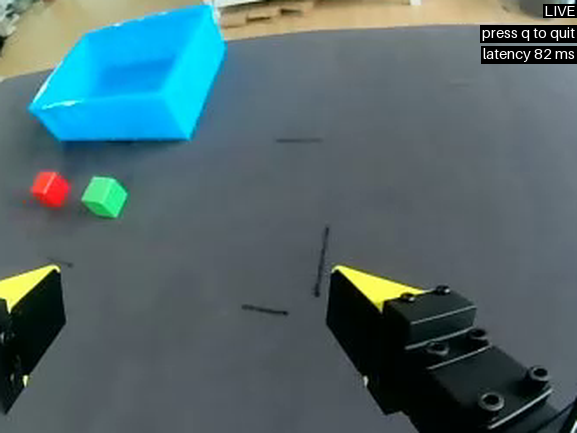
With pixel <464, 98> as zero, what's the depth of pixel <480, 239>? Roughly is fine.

-7cm

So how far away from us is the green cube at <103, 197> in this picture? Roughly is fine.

33cm

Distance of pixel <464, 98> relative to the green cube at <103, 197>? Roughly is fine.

37cm

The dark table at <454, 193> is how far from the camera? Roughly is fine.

28cm

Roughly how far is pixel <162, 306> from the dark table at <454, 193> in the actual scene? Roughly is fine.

26cm

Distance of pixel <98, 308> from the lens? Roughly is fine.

30cm

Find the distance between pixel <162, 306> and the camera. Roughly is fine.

29cm

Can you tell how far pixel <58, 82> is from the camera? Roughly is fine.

40cm

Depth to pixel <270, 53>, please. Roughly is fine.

43cm

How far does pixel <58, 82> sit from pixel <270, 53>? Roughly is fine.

29cm

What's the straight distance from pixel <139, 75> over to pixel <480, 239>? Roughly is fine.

47cm

